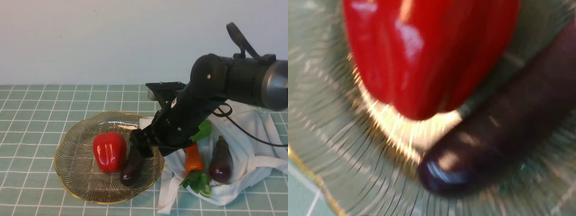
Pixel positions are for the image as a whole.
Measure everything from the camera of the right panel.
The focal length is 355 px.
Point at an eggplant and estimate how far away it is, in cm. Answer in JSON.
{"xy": [502, 134], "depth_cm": 15.8}
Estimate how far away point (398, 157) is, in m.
0.213
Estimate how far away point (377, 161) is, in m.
0.212
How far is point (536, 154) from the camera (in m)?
0.193
